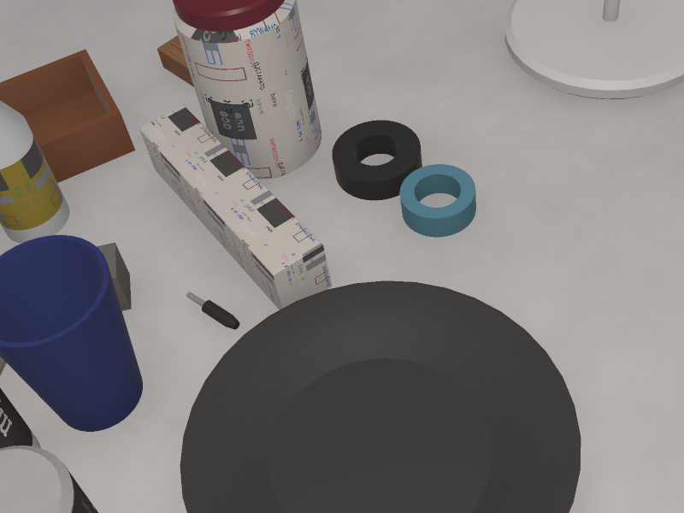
### Distance of the cup at pixel column 80, row 355 from camera < 0.8 meters? Yes or no?
yes

### quick q: the box at pixel column 237, row 209 farther from cam than point column 572, row 402? Yes or no?
yes

### which one closer to camera, point column 172, row 191 or point column 524, row 361?
point column 524, row 361

### I'm checking: point column 456, row 281 further than 0.45 meters from the camera? Yes or no?
yes

